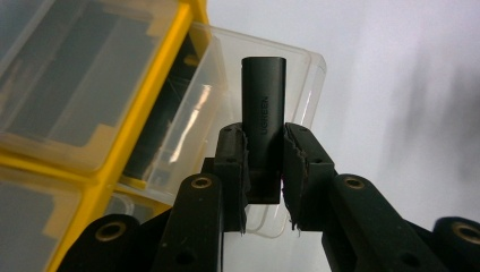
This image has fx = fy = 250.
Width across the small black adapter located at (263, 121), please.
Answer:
0.014 m
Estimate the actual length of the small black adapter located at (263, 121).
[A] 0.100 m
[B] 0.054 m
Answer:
[B]
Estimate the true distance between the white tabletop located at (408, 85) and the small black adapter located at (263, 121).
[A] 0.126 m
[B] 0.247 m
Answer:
[B]
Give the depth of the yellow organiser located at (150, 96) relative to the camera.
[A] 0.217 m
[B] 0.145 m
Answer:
[B]
